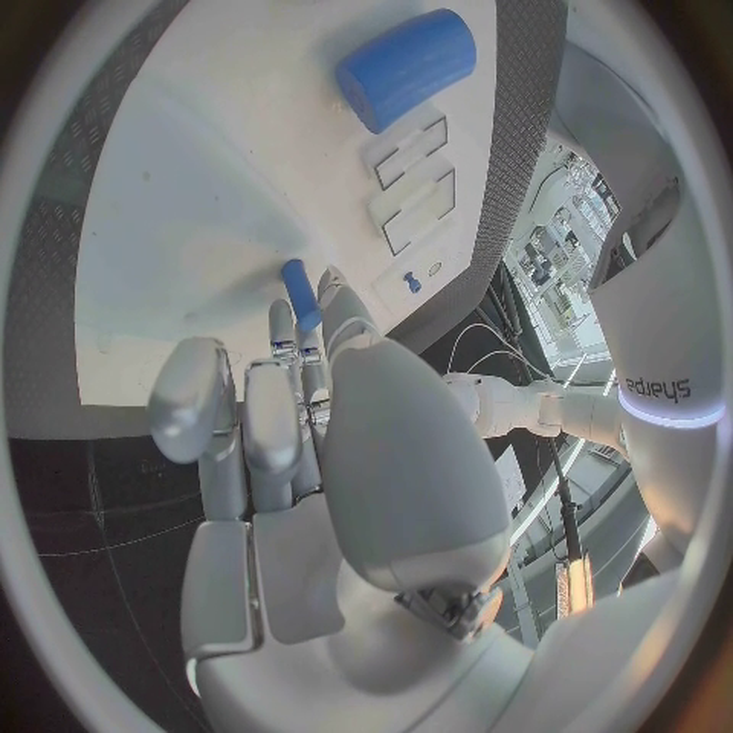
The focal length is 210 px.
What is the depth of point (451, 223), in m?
0.200
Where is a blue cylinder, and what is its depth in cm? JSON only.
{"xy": [304, 301], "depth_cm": 12.6}
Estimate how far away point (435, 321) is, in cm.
47.8
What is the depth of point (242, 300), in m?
0.142
